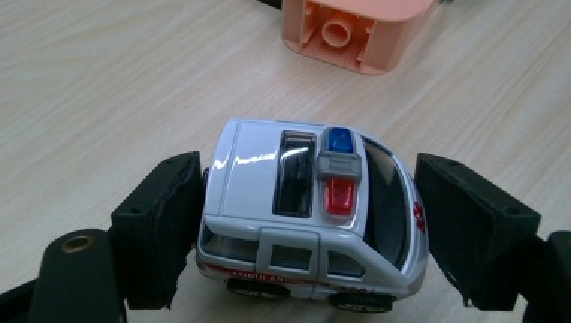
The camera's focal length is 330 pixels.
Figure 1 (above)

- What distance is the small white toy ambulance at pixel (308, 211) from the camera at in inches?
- about 3.0 inches
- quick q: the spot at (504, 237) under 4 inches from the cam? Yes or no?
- yes
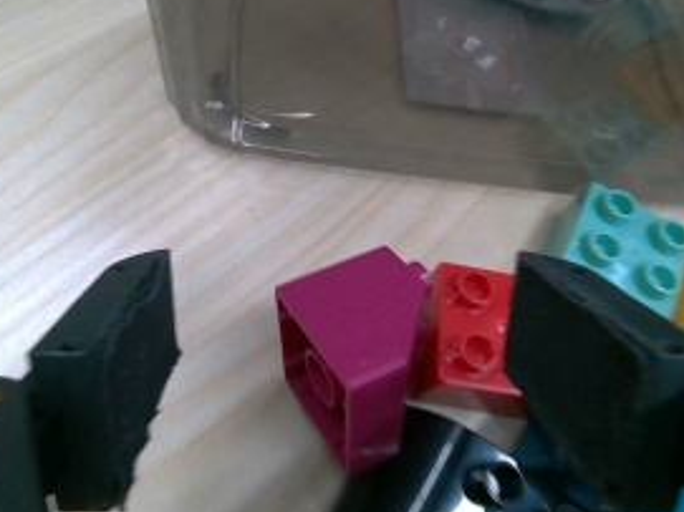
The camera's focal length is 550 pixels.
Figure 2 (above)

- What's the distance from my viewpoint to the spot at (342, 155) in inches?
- about 6.2 inches
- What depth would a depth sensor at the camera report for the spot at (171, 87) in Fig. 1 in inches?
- about 6.1 inches
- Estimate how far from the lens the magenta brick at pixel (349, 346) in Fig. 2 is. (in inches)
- about 4.2 inches
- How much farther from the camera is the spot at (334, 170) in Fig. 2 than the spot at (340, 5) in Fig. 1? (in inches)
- 1.5 inches
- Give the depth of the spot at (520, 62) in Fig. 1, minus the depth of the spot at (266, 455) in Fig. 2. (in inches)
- 1.4 inches
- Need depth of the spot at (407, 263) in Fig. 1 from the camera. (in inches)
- about 2.9 inches
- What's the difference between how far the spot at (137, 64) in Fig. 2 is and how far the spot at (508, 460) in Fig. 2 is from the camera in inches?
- about 2.2 inches
